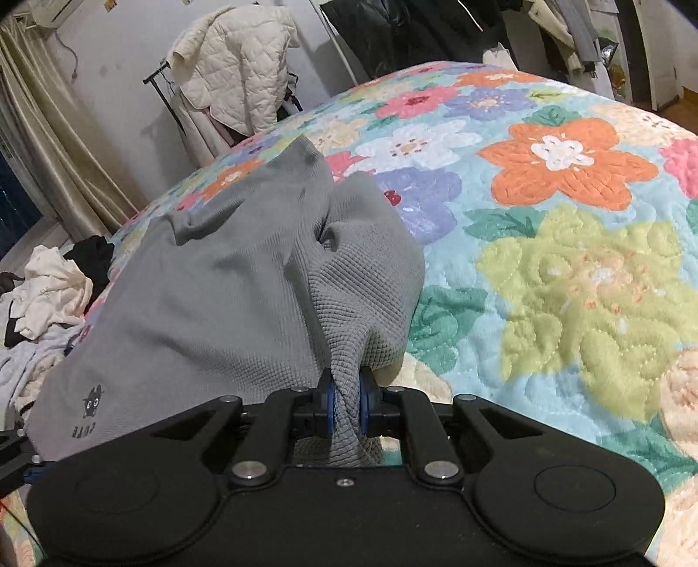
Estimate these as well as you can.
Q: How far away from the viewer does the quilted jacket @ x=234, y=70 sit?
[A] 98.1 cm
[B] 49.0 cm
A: [A] 98.1 cm
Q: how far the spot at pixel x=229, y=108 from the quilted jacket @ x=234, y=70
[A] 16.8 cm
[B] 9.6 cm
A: [A] 16.8 cm
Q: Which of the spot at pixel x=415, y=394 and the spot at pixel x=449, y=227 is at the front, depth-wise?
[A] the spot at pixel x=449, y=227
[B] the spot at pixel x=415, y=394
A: [B] the spot at pixel x=415, y=394
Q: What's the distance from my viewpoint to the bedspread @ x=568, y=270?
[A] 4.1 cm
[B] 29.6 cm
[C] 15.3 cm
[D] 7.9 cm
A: [C] 15.3 cm
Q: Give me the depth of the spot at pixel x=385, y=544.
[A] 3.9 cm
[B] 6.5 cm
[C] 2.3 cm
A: [A] 3.9 cm
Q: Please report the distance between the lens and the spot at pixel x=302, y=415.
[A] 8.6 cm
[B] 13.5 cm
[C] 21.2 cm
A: [A] 8.6 cm
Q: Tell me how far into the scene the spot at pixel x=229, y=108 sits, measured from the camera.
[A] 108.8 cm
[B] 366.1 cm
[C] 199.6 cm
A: [A] 108.8 cm
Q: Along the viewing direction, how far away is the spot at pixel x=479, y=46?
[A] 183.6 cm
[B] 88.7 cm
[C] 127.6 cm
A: [B] 88.7 cm
